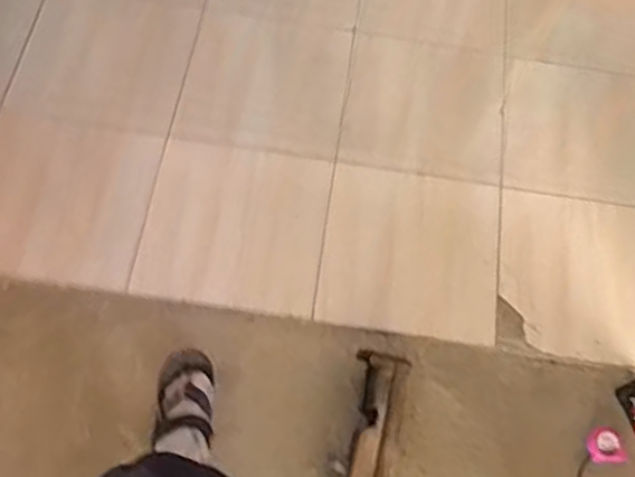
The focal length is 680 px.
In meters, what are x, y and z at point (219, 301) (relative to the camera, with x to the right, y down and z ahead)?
(-0.201, 0.131, 1.411)

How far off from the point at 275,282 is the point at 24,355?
514 millimetres

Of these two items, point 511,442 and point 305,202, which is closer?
point 511,442

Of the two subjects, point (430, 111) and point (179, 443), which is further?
point (430, 111)

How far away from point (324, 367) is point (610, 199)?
788 millimetres

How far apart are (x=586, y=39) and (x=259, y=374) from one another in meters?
1.493

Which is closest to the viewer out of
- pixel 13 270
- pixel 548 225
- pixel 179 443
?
pixel 179 443

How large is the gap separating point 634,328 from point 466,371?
381 mm

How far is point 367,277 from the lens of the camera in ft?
4.775

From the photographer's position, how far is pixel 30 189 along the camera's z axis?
4.720ft

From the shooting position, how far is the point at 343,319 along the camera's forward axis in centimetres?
141.7

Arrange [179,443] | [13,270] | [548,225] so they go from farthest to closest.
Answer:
1. [548,225]
2. [13,270]
3. [179,443]

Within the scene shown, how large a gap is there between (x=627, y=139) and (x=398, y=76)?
1.948 ft

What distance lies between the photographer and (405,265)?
4.845 ft

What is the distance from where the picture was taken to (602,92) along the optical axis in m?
1.714

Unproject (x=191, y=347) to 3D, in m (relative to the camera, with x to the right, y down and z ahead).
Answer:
(-0.252, 0.219, 1.374)

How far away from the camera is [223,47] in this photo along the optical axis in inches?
64.65

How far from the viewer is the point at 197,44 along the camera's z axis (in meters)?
1.632

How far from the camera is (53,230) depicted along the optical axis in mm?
1425

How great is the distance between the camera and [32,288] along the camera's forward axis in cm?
138.7

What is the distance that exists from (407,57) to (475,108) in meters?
0.216

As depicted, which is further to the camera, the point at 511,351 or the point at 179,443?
the point at 511,351

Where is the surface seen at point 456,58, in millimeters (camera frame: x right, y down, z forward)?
(353, -454, 1722)
